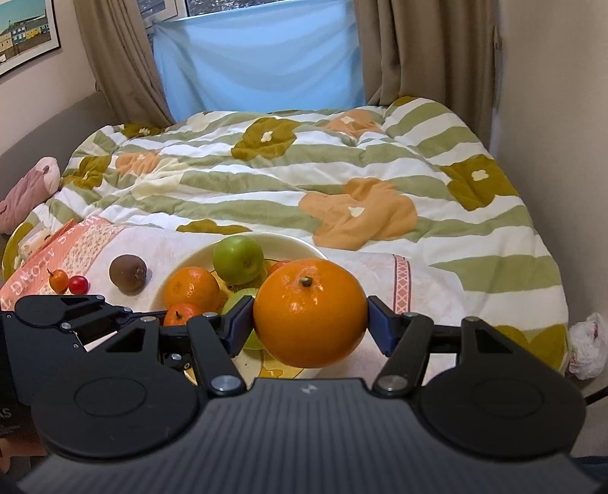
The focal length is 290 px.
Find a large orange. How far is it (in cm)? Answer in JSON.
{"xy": [310, 312], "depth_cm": 11.3}
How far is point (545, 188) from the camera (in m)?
0.687
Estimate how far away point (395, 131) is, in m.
0.958
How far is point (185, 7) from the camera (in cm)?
108.8
